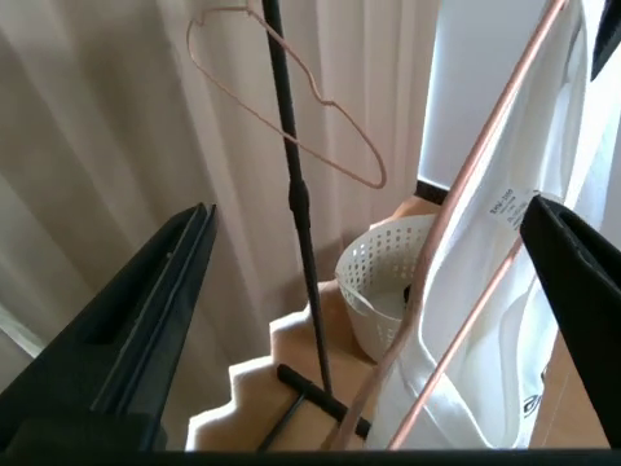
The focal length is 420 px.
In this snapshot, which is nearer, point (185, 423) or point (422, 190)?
point (185, 423)

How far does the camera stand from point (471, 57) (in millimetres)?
1324

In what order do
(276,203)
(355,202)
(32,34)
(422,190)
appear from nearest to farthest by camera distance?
(32,34) → (276,203) → (355,202) → (422,190)

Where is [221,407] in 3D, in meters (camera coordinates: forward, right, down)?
(1.237, -0.256, 0.504)

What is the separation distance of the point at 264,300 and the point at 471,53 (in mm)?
1012

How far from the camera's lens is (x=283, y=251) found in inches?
45.32

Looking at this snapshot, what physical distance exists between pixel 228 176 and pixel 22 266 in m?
0.39

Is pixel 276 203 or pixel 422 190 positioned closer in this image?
pixel 276 203

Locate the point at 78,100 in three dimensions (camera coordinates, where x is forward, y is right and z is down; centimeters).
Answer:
(59.5, -31.8, -18.3)

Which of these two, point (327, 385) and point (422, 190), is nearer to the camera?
point (327, 385)

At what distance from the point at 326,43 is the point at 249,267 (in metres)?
0.56

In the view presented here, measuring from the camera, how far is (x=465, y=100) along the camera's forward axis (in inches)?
55.89

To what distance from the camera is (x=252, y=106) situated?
2.778 feet

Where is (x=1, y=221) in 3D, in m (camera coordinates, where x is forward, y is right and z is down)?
(0.584, -0.411, -0.015)

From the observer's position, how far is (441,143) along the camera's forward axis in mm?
1572

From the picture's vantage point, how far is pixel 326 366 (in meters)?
1.02

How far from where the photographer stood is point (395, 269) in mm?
1403

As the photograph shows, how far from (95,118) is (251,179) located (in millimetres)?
364

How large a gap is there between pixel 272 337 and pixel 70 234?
2.452 feet

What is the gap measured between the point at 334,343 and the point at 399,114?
2.542 ft

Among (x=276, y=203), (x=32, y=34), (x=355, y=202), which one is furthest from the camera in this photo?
(x=355, y=202)

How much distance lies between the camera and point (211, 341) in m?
1.06

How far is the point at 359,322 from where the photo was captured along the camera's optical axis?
3.988 ft
